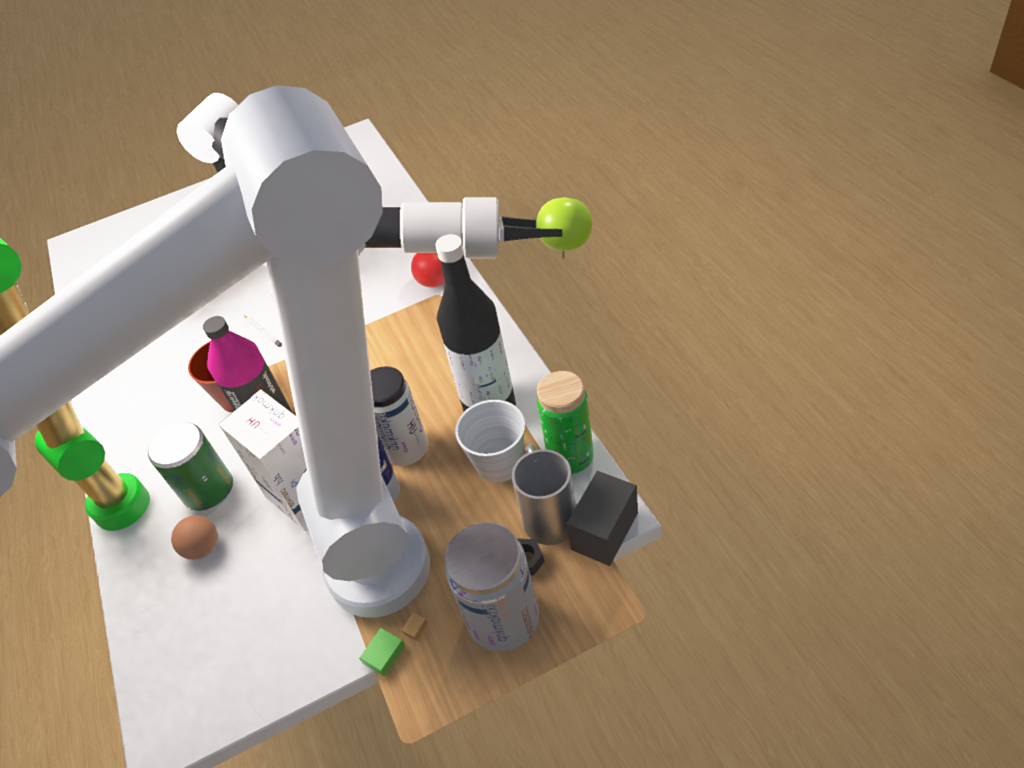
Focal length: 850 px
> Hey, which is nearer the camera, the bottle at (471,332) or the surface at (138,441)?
The bottle at (471,332) is closest.
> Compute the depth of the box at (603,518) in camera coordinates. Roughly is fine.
That's 0.99 meters.
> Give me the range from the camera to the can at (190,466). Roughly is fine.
Depth: 1.09 meters.
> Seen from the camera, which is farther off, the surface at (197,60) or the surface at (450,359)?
The surface at (197,60) is the farther one.
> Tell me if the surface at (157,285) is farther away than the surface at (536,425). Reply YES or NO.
NO
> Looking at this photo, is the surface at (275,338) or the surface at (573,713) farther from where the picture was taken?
the surface at (573,713)
